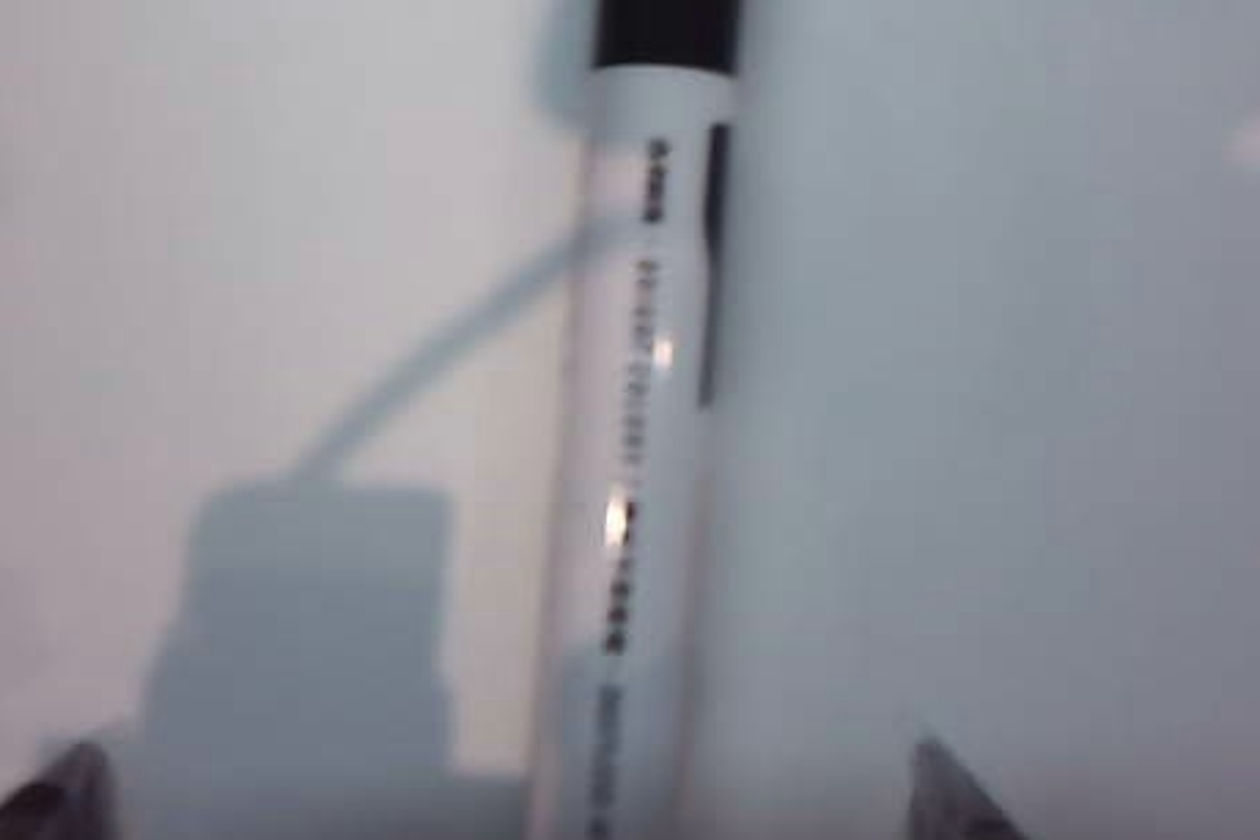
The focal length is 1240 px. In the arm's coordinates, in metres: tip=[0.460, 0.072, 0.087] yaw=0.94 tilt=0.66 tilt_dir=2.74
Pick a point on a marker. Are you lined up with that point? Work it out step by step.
Marker: at (627, 514)
Spot straight below the gripper: (577, 667)
Error right in the picture ≈ 0.004 m
Error up in the picture ≈ 0.014 m
Picture right, in the arm's axes = (cos(yaw), sin(yaw)) = (cos(0.94), sin(0.94)) = (0.590, 0.808)
Picture up, in the arm's axes = (-sin(yaw), cos(yaw)) = (-0.808, 0.590)
Move = error right × picture right + error up × picture up = 0.004 × (0.590, 0.808) + 0.014 × (-0.808, 0.590) = (-0.009, 0.011) m
Target = tip + move = (0.460, 0.072) + (-0.009, 0.011) = (0.451, 0.083) m
Length of the move = √((-0.009)² + 0.011²) = 0.014 m
Lined up (within 0.02 m)? 0.014 < 0.02, so yes
